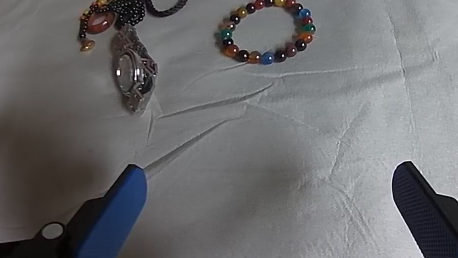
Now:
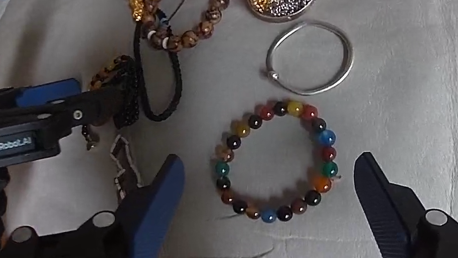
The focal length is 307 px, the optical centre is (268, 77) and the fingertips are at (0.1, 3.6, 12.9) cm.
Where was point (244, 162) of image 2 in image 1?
[243, 30]
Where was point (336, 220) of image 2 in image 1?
[320, 60]
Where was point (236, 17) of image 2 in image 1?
out of view
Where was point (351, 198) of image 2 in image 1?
[328, 46]
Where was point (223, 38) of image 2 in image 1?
out of view
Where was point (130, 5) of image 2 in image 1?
out of view
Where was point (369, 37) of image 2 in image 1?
out of view
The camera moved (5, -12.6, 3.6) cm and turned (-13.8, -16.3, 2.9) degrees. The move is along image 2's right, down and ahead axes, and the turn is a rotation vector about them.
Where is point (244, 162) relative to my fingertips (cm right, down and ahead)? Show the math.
In image 1: (243, 30)
Lens distortion: small
Without the rotation = (243, 30) rotated by (13.8, 16.3, -2.9) degrees = (328, -53)
Parallax in y = -53 - 162 = -215 px
Pixels from centre = -53 - 77 = -130 px
Depth = (focal length × move down - pixels from centre × move ahead) / parallax = (307 × (-12.6) - (-130) × 3.6) / (-215) = (-3868.2 - (-468)) / (-215) = -3400.2 / (-215) = 15.8 cm
Right of the camera = (x - centre x) × depth / focal length = (244 - 268) × 15.8 / 307 = -1.2 cm
Down from the camera = (y - centre y) × depth / focal length = (162 - 77) × 15.8 / 307 = 4.4 cm
Offset = (right, down, depth) - fingertips = (-1.2, 4.4, 15.8) - (0.1, 3.6, 12.9) = (-1.3, 0.8, 2.9) cm
Between the fingers? no
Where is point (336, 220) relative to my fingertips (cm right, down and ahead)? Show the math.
In image 1: (320, 60)
Lens distortion: large, but it mostly cancels out here
Without the rotation = (320, 60) rotated by (13.8, 16.3, -2.9) degrees = (419, -28)
Parallax in y = -28 - 220 = -248 px
Pixels from centre = -28 - 77 = -105 px
Depth = (focal length × move down - pixels from centre × move ahead) / parallax = (307 × (-12.6) - (-105) × 3.6) / (-248) = (-3868.2 - (-378)) / (-248) = -3490.2 / (-248) = 14.1 cm
Right of the camera ≈ 3.4 cm
Down from the camera ≈ 7.3 cm
Offset = (right, down, depth) - fingertips = (3.4, 7.3, 14.1) - (0.1, 3.6, 12.9) = (3.3, 3.7, 1.2) cm
Between the fingers? no
